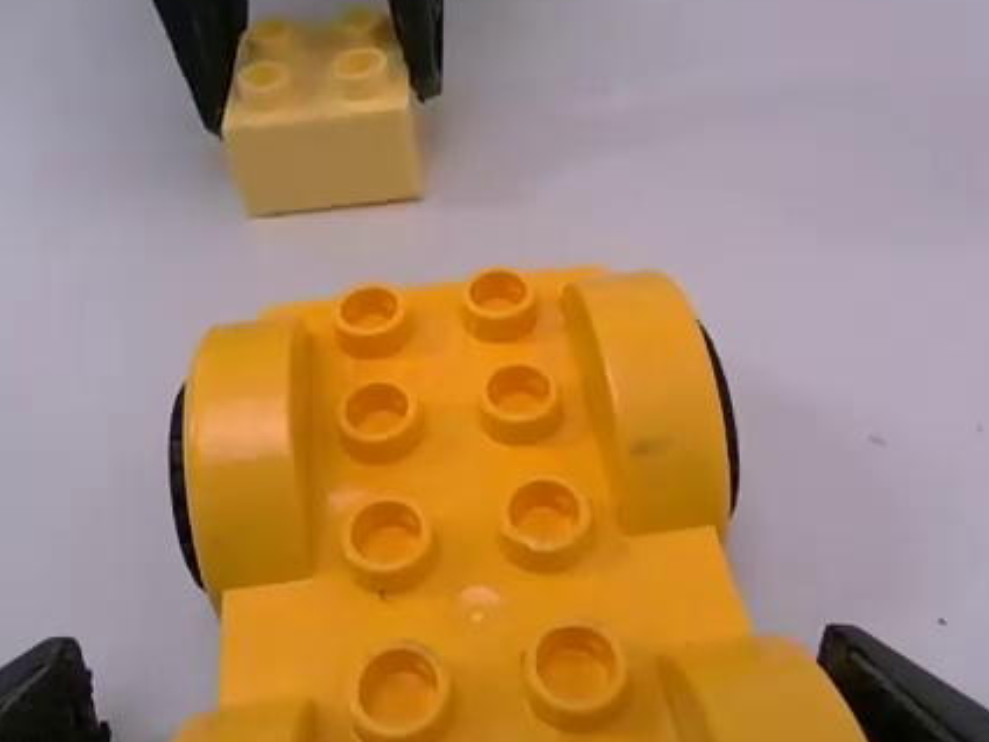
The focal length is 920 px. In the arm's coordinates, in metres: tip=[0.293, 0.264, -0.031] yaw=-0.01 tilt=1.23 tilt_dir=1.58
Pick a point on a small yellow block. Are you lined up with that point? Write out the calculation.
Small yellow block: at (320, 117)
Going straight down, the gripper lands at: (452, 684)
Gap right in the image ≈ -0.020 m
Gap up in the image ≈ 0.094 m
Image right, in the arm's axes = (cos(yaw), sin(yaw)) = (cos(-0.01), sin(-0.01)) = (1.000, -0.010)
Image up, in the arm's axes = (-sin(yaw), cos(yaw)) = (0.010, 1.000)
Move = gap right × image right + gap up × image up = -0.020 × (1.000, -0.010) + 0.094 × (0.010, 1.000) = (-0.019, 0.094) m
Target = tip + move = (0.293, 0.264) + (-0.019, 0.094) = (0.274, 0.358) m
Distance to move = √((-0.019)² + 0.094²) = 0.096 m
Lined up (within 0.02 m)? 0.096 ≥ 0.02, so no
